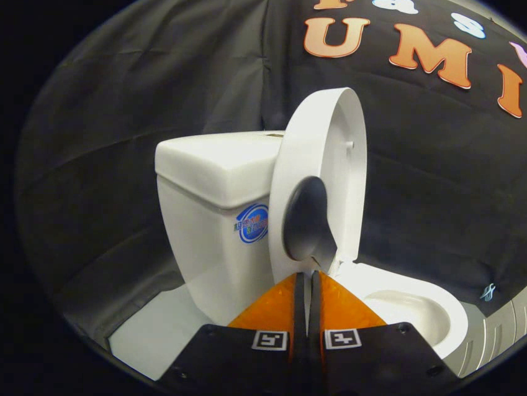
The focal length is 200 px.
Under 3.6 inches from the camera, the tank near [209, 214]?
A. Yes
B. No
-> B. No
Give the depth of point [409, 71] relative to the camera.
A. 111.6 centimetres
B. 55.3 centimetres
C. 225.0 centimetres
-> B. 55.3 centimetres
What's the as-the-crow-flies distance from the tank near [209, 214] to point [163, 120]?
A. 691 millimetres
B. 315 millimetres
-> A. 691 millimetres
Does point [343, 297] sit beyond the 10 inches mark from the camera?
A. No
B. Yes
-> A. No
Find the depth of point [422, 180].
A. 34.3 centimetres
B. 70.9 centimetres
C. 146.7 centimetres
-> B. 70.9 centimetres
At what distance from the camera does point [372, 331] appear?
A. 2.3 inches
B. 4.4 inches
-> A. 2.3 inches
